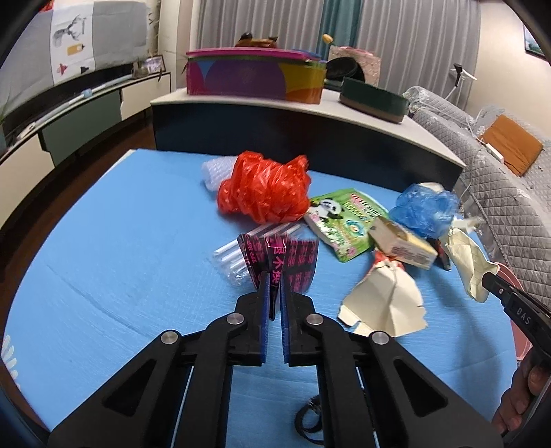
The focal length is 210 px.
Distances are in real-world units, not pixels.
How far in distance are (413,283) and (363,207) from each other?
140 mm

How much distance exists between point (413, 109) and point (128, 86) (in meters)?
2.003

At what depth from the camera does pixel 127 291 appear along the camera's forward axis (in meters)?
0.155

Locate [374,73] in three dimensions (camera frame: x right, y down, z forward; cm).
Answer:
(38.6, -59.1, 60.7)

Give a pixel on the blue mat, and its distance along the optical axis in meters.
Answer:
(103, 241), 0.185 meters

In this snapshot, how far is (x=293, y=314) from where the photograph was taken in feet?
0.252

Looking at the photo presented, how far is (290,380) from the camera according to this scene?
126mm

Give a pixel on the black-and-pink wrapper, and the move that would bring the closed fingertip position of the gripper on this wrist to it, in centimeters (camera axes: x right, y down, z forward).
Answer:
(279,257), offset (0.2, -1.6, -1.0)

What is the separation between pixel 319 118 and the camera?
0.904 ft

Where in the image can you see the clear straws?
[231,257]

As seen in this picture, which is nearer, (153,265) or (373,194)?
(153,265)

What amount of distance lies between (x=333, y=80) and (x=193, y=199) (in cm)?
62.0

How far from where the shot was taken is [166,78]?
1200 millimetres

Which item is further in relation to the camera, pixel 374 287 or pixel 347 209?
pixel 347 209

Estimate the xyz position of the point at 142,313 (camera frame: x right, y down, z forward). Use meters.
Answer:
(-0.114, 0.076, 0.144)

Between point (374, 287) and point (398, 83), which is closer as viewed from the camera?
point (374, 287)

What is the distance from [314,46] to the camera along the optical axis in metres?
1.416

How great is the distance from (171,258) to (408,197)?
0.861 feet

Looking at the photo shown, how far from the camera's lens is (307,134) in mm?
295

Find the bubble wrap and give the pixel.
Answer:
(214, 176)

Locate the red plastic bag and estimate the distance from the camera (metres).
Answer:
(265, 193), 0.190 metres

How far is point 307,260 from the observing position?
14.0 cm
